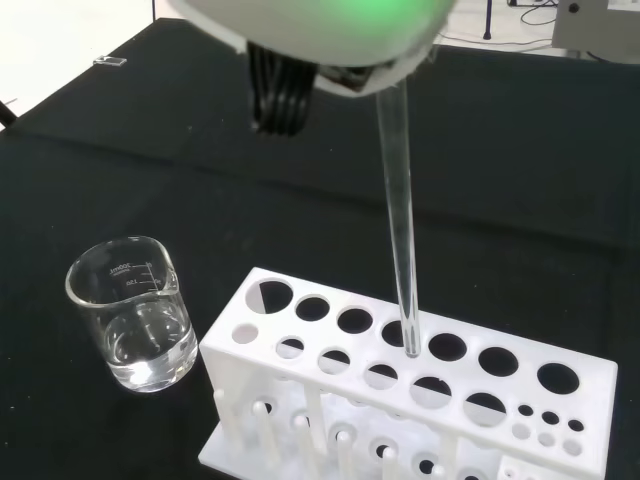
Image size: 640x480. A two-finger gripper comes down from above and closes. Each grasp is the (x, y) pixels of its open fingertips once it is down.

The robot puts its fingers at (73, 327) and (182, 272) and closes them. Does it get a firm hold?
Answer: Yes

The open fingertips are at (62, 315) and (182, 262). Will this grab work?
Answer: Yes

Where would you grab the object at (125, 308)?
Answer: [[64, 326], [190, 273]]

